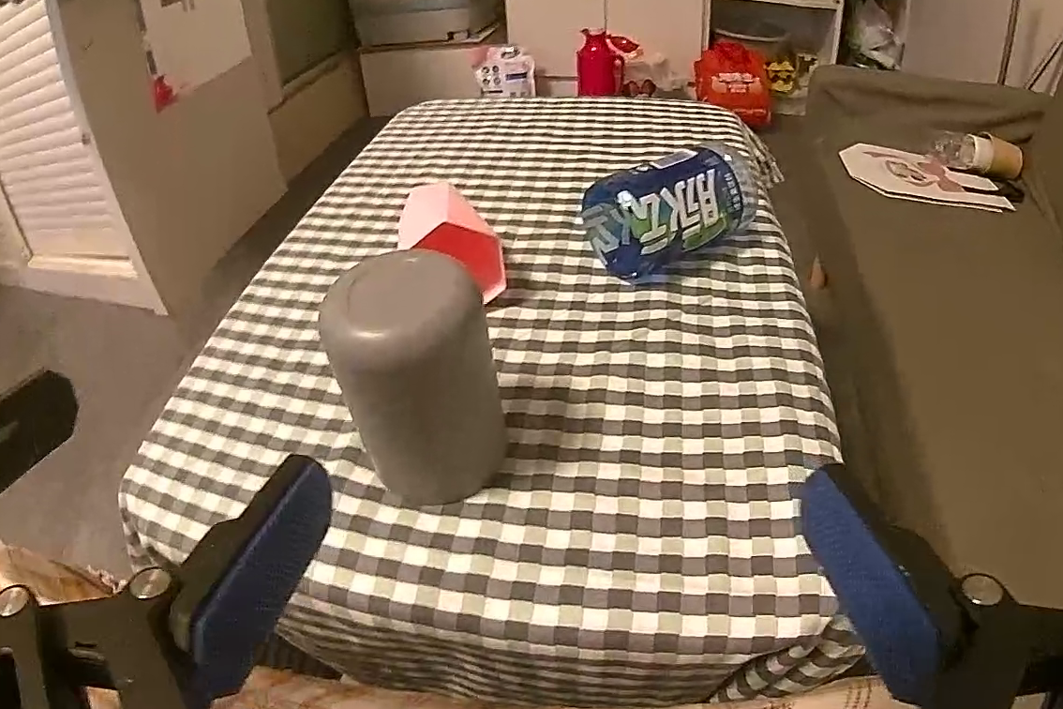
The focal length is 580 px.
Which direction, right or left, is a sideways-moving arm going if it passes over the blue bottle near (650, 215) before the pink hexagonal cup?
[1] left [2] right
[1] left
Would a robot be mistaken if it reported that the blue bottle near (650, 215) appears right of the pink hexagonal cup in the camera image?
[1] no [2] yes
[1] no
